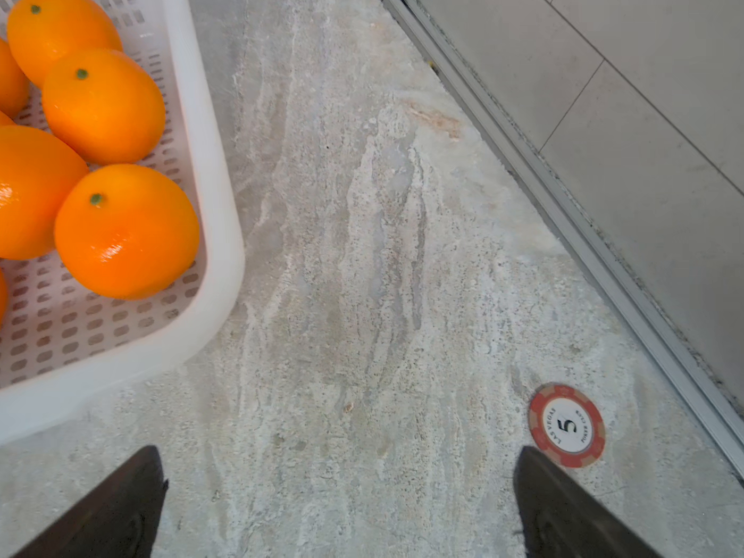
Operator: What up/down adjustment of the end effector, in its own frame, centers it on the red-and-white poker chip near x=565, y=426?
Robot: Go 83 mm down.
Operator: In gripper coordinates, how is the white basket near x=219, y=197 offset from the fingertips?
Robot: The gripper should go 47 mm left, 43 mm up and 76 mm forward.
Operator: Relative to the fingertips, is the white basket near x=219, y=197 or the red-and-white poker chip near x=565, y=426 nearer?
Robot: Looks like the white basket.
